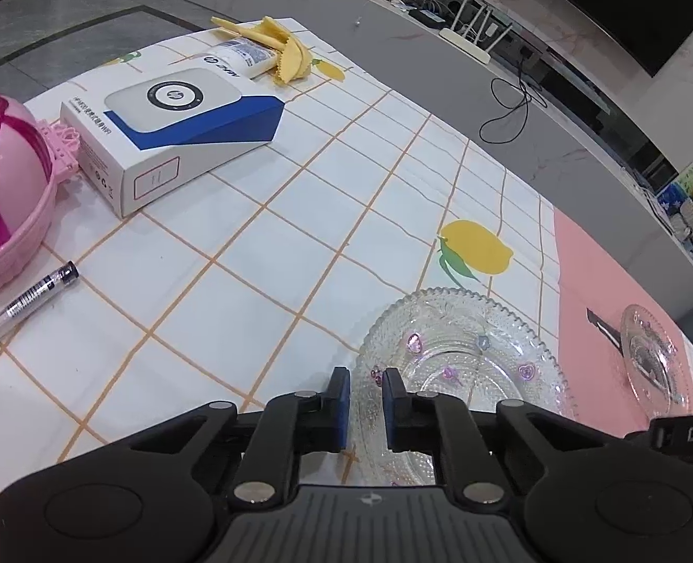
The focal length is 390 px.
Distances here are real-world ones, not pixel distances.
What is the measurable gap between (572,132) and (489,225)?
3.791 ft

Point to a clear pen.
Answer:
(42, 290)

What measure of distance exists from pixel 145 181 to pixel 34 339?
89mm

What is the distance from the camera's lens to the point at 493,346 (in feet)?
0.65

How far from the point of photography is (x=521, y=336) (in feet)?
0.67

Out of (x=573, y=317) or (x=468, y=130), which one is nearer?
(x=573, y=317)

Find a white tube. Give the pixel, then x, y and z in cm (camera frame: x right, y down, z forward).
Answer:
[235,58], at (-8.2, -16.2, 24.4)

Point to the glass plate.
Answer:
(466,350)

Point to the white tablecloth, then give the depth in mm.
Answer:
(285, 229), 206 mm

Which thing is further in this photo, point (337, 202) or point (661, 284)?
point (661, 284)

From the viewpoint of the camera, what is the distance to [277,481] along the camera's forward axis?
0.207 ft

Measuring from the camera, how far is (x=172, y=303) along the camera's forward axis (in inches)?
6.19

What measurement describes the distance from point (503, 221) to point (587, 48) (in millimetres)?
1312

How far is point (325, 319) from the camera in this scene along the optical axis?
0.18 metres

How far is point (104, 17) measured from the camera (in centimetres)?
97.1

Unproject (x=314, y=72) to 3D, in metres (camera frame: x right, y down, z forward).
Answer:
(-0.032, -0.197, 0.331)

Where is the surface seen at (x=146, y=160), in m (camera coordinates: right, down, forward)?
(-0.092, -0.055, 0.157)

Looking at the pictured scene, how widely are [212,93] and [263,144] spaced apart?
0.05m

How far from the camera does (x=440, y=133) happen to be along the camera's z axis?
35.7 centimetres

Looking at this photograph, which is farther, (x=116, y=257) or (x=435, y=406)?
(x=116, y=257)

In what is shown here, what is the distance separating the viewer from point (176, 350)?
0.15 m
